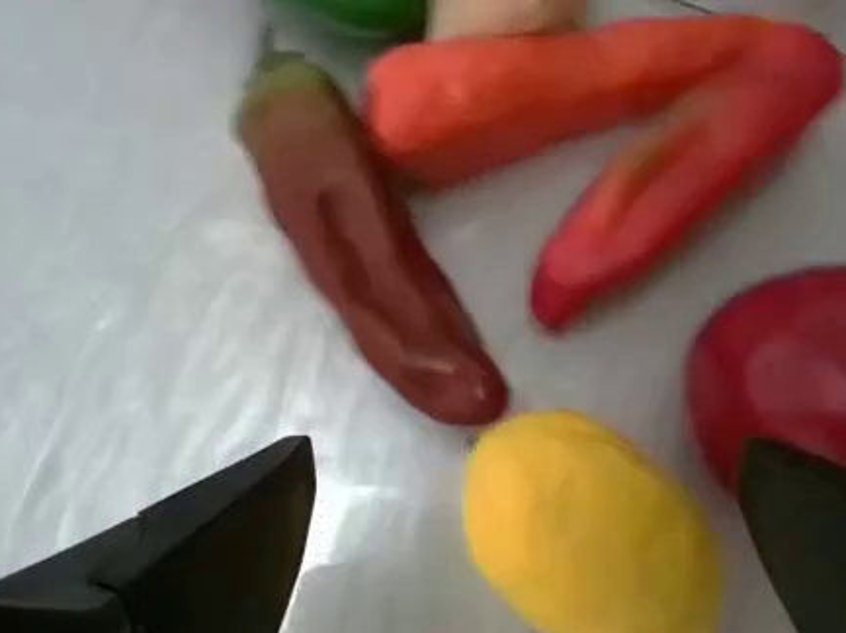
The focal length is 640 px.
Suppose the red pepper located at <737, 124> stays put and the carrot located at <475, 98> gets nudged away from it. Seen from the camera, does the carrot located at <475, 98> slide right or left?
left

If a scanner moves across this frame right to left, which of the carrot located at <475, 98> or the red pepper located at <737, 124> gets scanned earlier?
the red pepper

